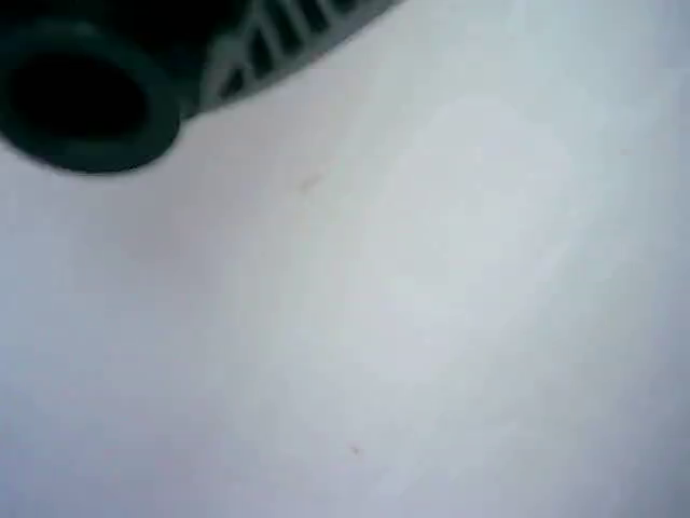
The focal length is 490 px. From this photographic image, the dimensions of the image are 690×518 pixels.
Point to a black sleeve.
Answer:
(77, 101)

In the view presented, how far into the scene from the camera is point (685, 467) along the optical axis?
0.216 m
